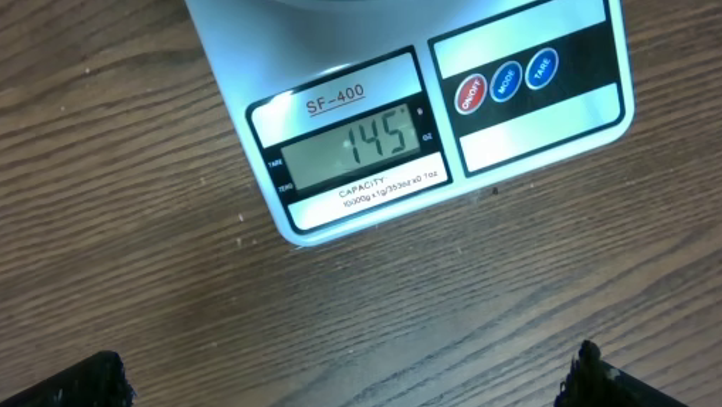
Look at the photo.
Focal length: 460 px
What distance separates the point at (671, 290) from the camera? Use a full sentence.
The distance between the lens and the point at (671, 290) is 21.5 cm.
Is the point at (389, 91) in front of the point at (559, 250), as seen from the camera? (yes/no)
yes
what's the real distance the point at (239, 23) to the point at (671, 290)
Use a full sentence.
The actual distance between the point at (239, 23) and the point at (671, 290) is close to 22.3 cm.
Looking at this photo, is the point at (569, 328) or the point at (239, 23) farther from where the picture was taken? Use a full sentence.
Given the point at (569, 328) and the point at (239, 23), the farther one from the lens is the point at (569, 328).
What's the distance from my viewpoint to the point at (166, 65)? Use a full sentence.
The point at (166, 65) lies at roughly 19.2 cm from the camera.
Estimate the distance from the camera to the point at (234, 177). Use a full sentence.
From where the picture was taken, the point at (234, 177) is about 20.0 cm away.
